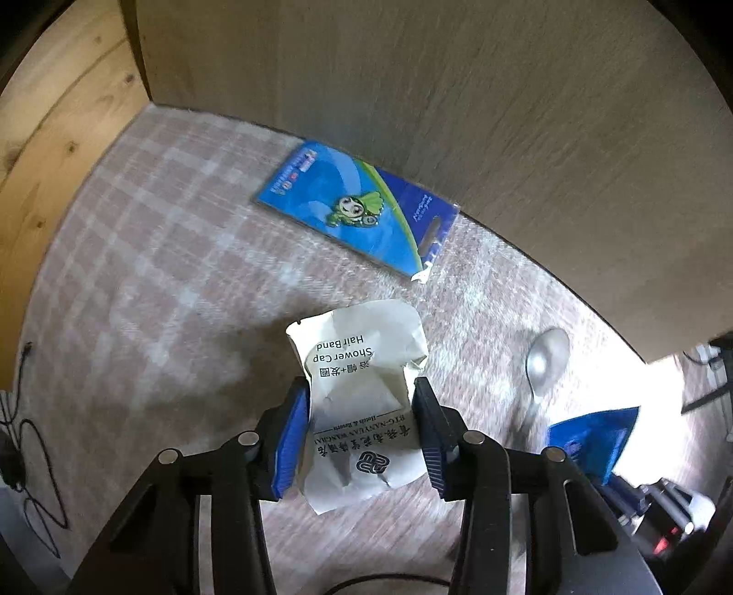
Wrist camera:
(1) what is distance between the surface at x=286, y=262 and the surface at x=531, y=434
Don't use digits.
Solution: sixteen centimetres
(2) For the log: distance between the surface at x=395, y=273 and the surface at x=155, y=420? Don't use digits.
Solution: fifteen centimetres
(3) distance from camera to the surface at x=553, y=413? Don't use digits.
Solution: thirteen centimetres
(4) please estimate depth for the surface at x=400, y=500
Don't use digits.
Solution: eleven centimetres
